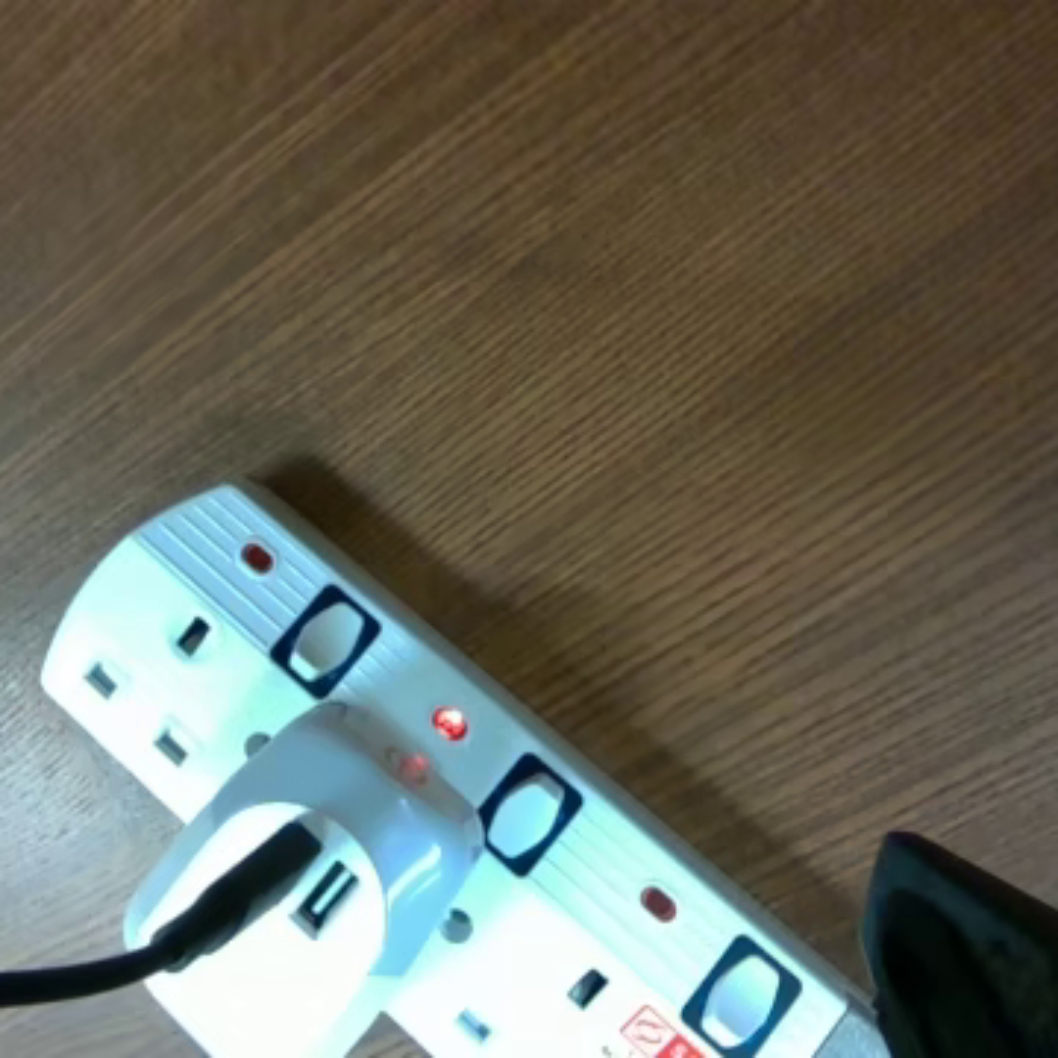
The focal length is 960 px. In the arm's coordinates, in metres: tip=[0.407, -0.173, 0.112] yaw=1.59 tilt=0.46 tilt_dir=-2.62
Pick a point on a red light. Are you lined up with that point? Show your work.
Red light: at (454, 724)
Spot straight below the gripper: (536, 670)
Offset right in the image: about -0.015 m
Offset up in the image: about -0.009 m
Image right, in the arm's axes = (cos(yaw), sin(yaw)) = (cos(1.59), sin(1.59)) = (-0.019, 1.000)
Image up, in the arm's axes = (-sin(yaw), cos(yaw)) = (-1.000, -0.019)
Move = offset right * image right + offset up * image up = -0.015 * (-0.019, 1.000) + (-0.009) * (-1.000, -0.019) = (0.009, -0.015) m
Goal = tip + move = (0.407, -0.173) + (0.009, -0.015) = (0.416, -0.188) m
Distance to move = sqrt(0.009^2 + (-0.015)^2) = 0.017 m
Lined up (within 0.02 m)? 0.017 < 0.02, so yes
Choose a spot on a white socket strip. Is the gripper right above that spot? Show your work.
White socket strip: at (556, 971)
Spot straight below the gripper: (536, 670)
Offset right in the image: about 0.007 m
Offset up in the image: about -0.056 m
Image right, in the arm's axes = (cos(yaw), sin(yaw)) = (cos(1.59), sin(1.59)) = (-0.019, 1.000)
Image up, in the arm's axes = (-sin(yaw), cos(yaw)) = (-1.000, -0.019)
Move = offset right * image right + offset up * image up = 0.007 * (-0.019, 1.000) + (-0.056) * (-1.000, -0.019) = (0.056, 0.008) m
Goal = tip + move = (0.407, -0.173) + (0.056, 0.008) = (0.463, -0.165) m
Distance to move = sqrt(0.056^2 + 0.008^2) = 0.057 m
Lined up (within 0.02 m)? 0.057 >= 0.02, so no
